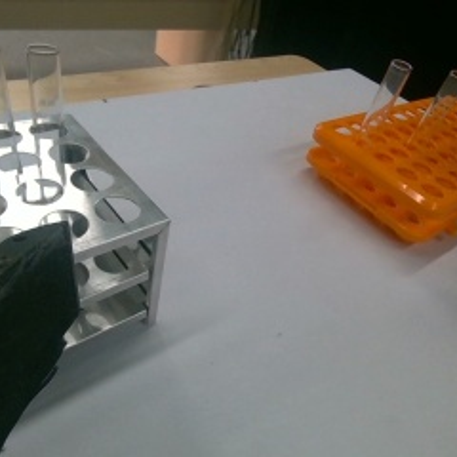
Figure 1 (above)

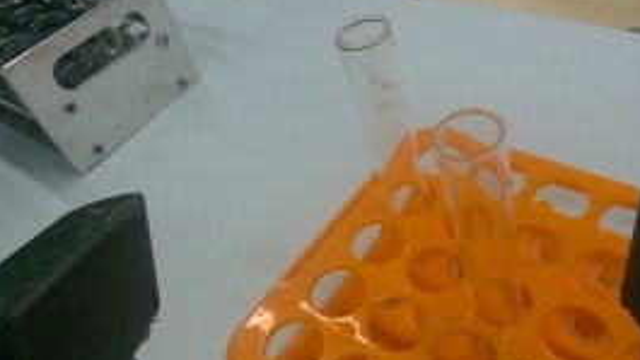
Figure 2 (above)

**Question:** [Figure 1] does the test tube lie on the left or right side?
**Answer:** left

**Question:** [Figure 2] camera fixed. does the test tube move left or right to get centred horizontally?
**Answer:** left

